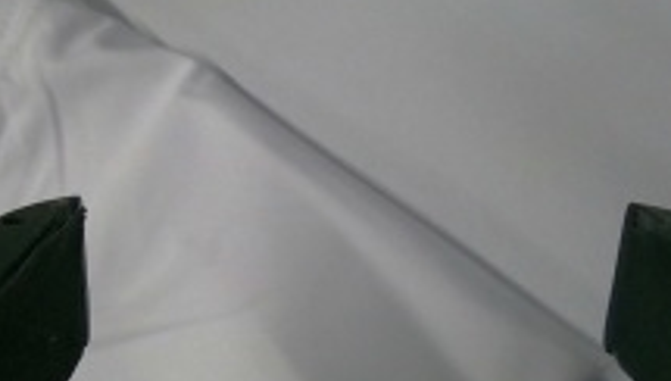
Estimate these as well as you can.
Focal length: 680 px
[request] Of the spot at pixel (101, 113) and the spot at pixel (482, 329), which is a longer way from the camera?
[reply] The spot at pixel (101, 113)
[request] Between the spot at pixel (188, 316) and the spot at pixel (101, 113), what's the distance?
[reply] About 2.5 inches
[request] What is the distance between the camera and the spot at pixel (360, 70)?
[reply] About 6.7 inches
